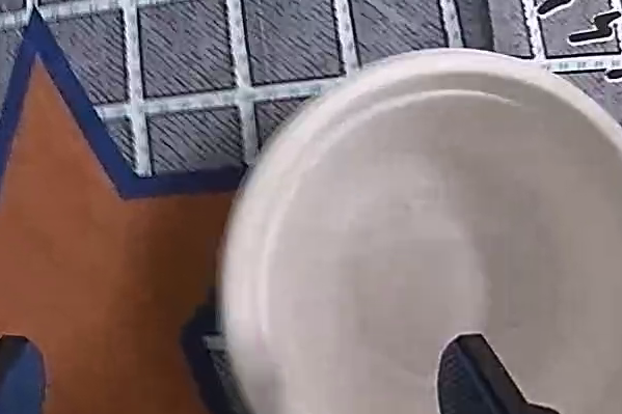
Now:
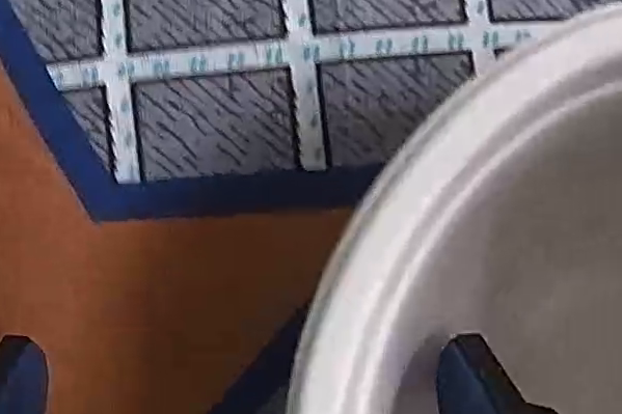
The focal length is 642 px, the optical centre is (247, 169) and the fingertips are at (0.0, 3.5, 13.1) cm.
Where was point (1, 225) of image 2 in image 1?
[65, 205]
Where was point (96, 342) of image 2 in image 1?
[120, 278]
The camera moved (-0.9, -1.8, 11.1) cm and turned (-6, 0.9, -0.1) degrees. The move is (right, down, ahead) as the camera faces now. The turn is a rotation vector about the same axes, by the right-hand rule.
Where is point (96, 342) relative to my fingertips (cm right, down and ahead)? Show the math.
In image 1: (120, 278)
Lens distortion: small
Without the rotation = (120, 278) rotated by (6, -0.9, 0.1) degrees = (111, 210)
Shift in y = 210 - 342 = -132 px
Pixels from centre = 210 - 169 = 41 px
Depth = (focal length × move down - pixels from centre × move ahead) / shift = (642 × (-1.8) - 41 × 11.1) / (-132) = (-1155.6 - 455.1) / (-132) = -1610.7 / (-132) = 12.2 cm
Right of the camera ≈ -3.0 cm
Down from the camera ≈ 3.5 cm
Offset = (right, down, depth) - fingertips = (-3.0, 3.5, 12.2) - (0.0, 3.5, 13.1) = (-3.0, 0.0, -0.9) cm
If I closed now, would that point be between the fingertips? maybe
